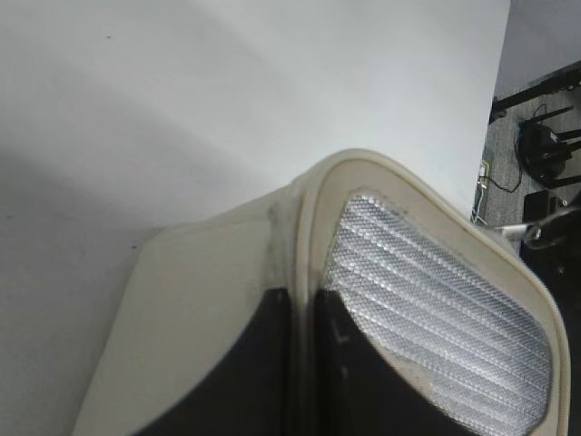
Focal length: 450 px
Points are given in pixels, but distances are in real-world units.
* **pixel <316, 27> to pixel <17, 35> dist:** 20.1 centimetres
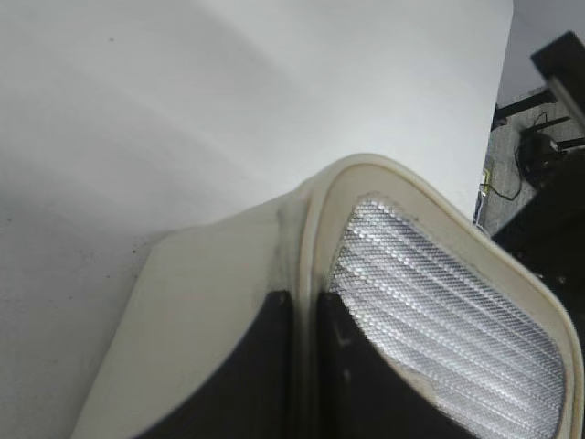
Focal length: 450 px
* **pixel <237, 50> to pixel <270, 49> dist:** 2.7 centimetres
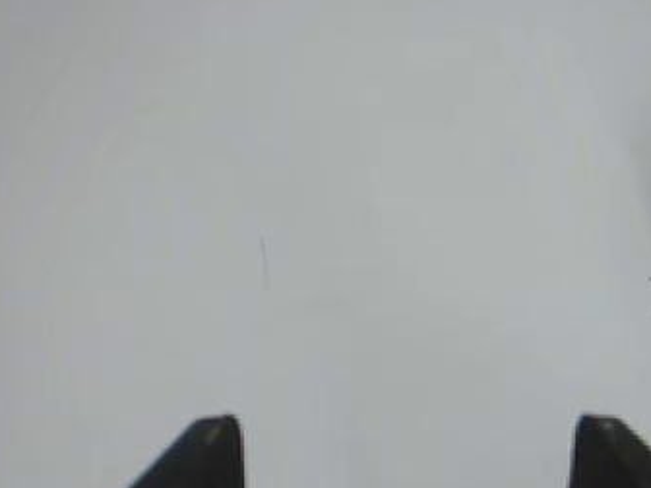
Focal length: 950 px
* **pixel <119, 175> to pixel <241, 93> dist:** 9.1 centimetres
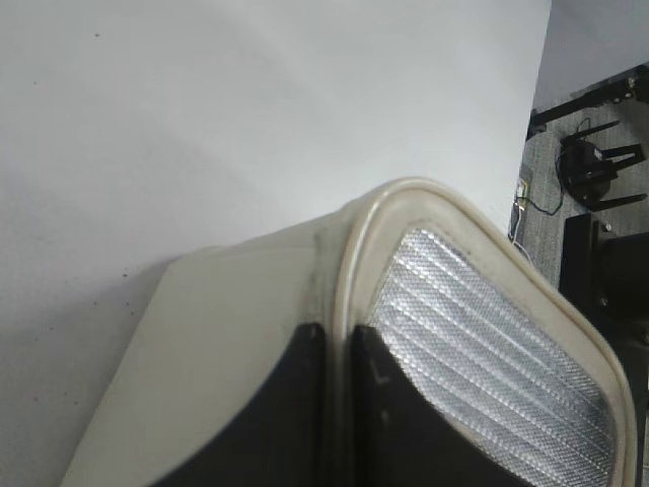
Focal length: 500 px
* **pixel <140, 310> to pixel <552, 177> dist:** 205.6 centimetres
